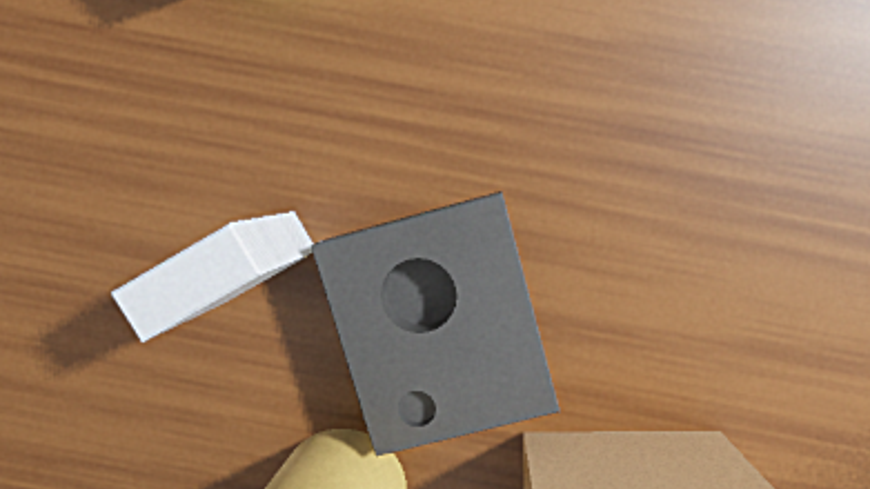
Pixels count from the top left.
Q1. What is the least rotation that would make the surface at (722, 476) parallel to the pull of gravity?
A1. Approx. 0°

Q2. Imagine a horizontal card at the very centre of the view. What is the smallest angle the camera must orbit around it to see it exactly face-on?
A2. Approx. 8°

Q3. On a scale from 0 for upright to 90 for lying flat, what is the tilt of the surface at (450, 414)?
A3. Approx. 90°

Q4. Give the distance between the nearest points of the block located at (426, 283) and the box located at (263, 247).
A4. Approx. 0.2 inches

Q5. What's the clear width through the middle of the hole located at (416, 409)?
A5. Approx. 0.5 inches

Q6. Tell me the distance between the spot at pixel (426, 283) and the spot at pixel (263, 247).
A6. Approx. 2.1 inches

